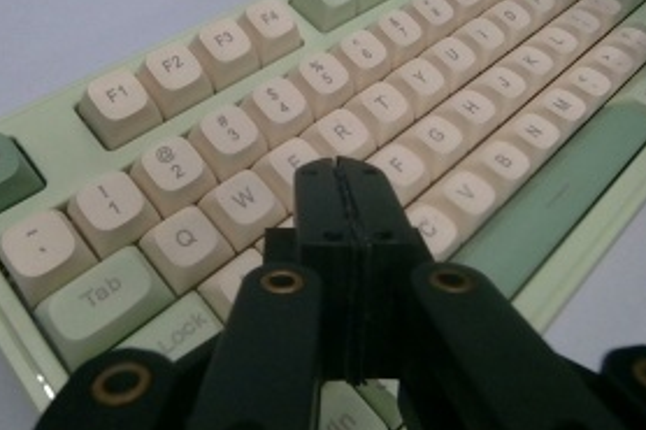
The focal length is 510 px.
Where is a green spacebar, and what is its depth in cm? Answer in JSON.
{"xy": [512, 245], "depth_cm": 14.0}
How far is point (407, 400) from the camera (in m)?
0.073
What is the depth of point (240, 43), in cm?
16.0
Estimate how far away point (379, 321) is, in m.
0.075
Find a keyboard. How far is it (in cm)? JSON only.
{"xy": [491, 59], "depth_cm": 18.4}
